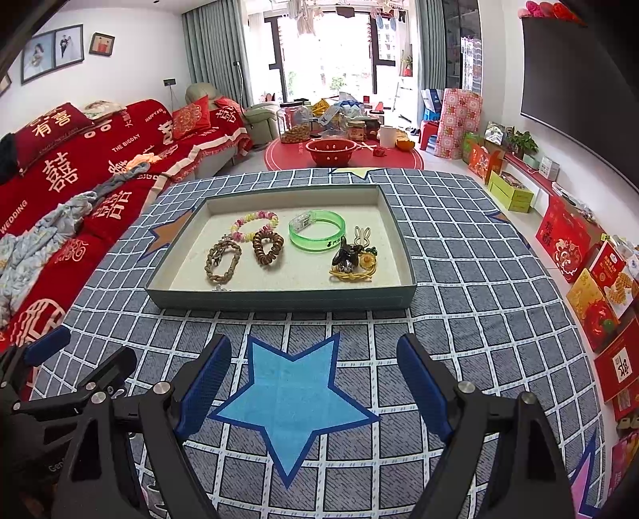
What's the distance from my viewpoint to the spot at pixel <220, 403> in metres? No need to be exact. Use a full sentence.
The distance between the lens and the spot at pixel <220, 403> is 0.18 meters.
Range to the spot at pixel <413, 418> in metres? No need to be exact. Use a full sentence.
From the lens, the spot at pixel <413, 418> is about 0.16 meters away.
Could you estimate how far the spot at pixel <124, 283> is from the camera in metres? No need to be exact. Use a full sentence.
In camera coordinates, the spot at pixel <124, 283> has a depth of 0.29 meters.
